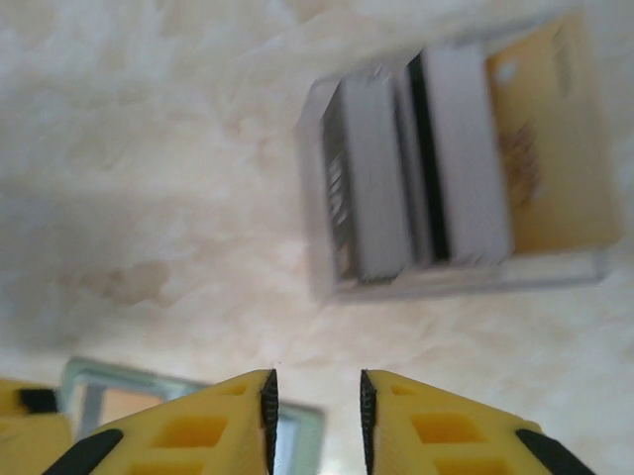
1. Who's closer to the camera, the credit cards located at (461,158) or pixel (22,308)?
credit cards located at (461,158)
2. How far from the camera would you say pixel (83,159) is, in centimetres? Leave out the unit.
24.8
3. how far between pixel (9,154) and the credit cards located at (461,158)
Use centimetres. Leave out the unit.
28.4
